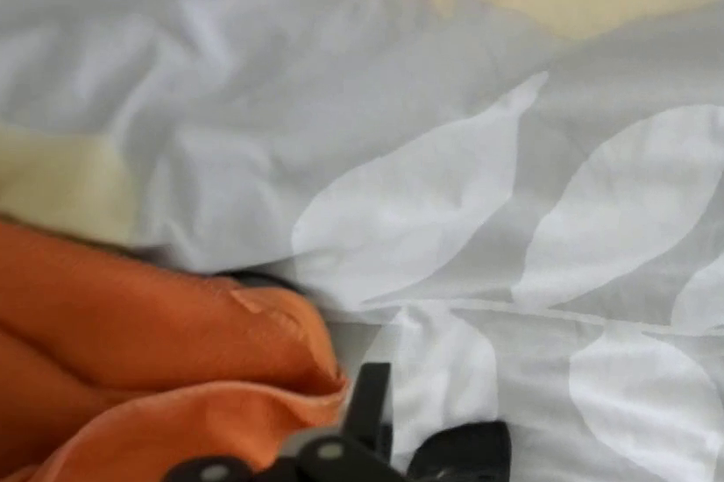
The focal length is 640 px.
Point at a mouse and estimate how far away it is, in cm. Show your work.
Position in the image: (466, 455)
Endpoints: (429, 436), (509, 475)
Apparent size = √((509 − 429)² + (475 − 436)²) = 89 px
Physical size ≈ 5.6 cm
Depth = focal length × physical size / apparent size = 640 × 5.6 / 89 = 40.3 cm
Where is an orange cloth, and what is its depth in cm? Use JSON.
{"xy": [34, 351], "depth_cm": 31.9}
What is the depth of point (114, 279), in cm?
31.2
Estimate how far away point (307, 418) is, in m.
0.342
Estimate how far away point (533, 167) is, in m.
0.336
